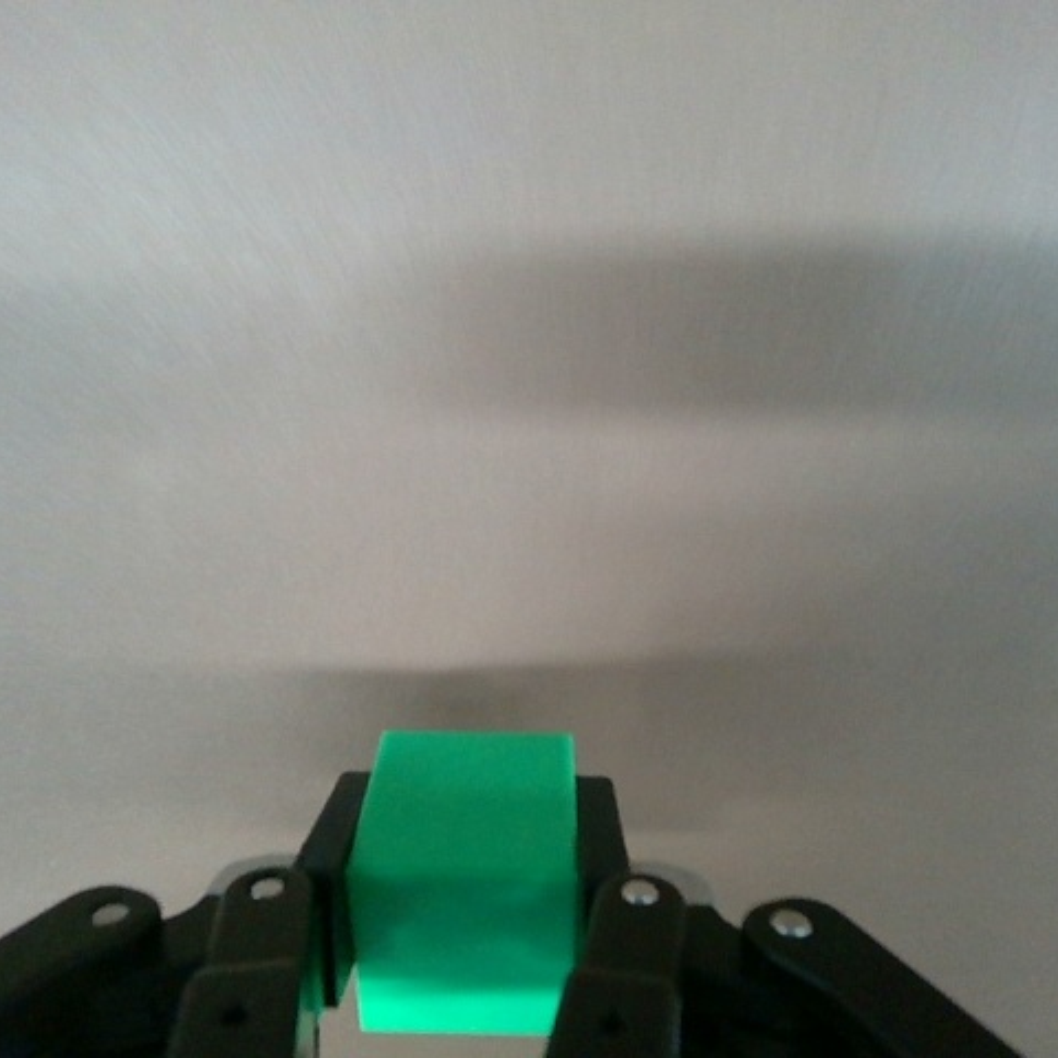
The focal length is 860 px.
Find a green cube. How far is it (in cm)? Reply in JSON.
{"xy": [463, 865], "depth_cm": 12.2}
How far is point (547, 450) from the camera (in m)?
0.17
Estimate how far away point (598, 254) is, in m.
0.16
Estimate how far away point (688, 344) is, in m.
0.16
